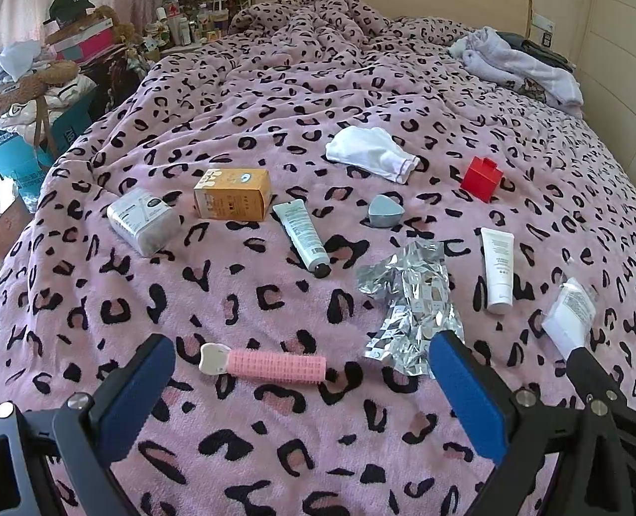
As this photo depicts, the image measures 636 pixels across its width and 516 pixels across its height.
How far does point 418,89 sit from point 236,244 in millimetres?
523

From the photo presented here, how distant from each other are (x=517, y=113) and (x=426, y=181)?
20.82 inches

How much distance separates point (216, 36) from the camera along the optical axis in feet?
3.972

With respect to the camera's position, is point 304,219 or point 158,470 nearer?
point 158,470

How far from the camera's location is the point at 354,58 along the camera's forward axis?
0.719 metres

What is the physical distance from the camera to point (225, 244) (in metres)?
0.321

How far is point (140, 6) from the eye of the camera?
1.022 m

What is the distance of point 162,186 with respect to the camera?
1.205 ft

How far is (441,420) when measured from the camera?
23.0cm

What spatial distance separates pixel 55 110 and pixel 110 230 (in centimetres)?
72.2

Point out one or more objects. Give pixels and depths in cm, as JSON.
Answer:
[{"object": "green-white tube", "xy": [302, 236], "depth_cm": 32.4}, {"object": "pink leopard-print blanket", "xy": [292, 470], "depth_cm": 20.2}, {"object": "white packet", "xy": [142, 221], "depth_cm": 29.4}, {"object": "white cloth", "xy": [371, 152], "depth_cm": 38.8}, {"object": "pink hair roller", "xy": [264, 364], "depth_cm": 23.8}, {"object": "small grey-blue wedge", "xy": [385, 211], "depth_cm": 34.7}]

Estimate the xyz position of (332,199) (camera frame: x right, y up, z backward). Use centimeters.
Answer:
(1.9, 7.3, -38.0)

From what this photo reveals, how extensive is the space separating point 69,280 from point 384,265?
35.2 centimetres

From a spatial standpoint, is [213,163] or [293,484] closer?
[293,484]

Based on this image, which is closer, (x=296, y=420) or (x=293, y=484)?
(x=293, y=484)

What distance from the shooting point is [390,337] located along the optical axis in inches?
9.60

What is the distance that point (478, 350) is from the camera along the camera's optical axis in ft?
0.872

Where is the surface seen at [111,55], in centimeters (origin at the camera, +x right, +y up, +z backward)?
(-84.3, 83.1, -84.0)
